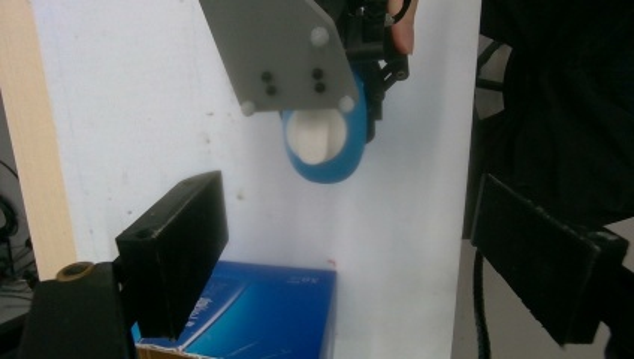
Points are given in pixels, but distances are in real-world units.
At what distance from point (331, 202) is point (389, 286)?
0.123 metres

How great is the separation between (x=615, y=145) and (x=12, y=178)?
1.800 meters

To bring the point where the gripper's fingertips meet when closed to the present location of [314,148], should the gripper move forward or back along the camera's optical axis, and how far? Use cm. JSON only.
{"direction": "forward", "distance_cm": 5.1}

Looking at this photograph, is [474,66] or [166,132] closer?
[474,66]

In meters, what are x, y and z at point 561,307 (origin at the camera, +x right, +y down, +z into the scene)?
(0.053, 0.028, 0.070)

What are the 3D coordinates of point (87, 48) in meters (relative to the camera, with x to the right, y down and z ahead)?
(-0.274, -0.156, 0.384)

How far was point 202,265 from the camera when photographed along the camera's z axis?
0.291 ft

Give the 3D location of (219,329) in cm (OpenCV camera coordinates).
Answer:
(-8.7, 13.2, 28.5)

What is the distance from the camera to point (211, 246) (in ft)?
0.309

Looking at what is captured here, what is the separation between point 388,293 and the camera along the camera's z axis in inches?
15.35

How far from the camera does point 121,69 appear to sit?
38.3 centimetres

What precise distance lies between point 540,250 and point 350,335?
380 mm

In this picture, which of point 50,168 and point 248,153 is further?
point 50,168

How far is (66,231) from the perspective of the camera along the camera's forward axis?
448mm

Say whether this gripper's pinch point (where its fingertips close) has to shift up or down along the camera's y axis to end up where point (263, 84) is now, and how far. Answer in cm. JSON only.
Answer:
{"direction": "up", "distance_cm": 4.7}

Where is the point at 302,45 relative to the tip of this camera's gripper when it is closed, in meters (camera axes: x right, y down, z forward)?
(-0.015, -0.057, 0.006)

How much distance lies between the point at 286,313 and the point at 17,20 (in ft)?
1.597

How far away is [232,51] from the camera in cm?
12.3

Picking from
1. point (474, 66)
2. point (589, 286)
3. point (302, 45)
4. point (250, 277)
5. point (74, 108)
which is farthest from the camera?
point (74, 108)

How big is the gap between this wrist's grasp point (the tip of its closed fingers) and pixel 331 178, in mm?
88

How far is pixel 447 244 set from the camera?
36.7 cm

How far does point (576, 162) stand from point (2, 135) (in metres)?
1.786

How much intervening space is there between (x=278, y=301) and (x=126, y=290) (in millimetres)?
278

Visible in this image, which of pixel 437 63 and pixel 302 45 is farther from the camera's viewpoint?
pixel 437 63

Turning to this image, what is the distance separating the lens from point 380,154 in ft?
1.173

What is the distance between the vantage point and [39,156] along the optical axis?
43.7 centimetres

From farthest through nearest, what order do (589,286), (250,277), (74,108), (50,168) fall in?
(50,168)
(74,108)
(250,277)
(589,286)
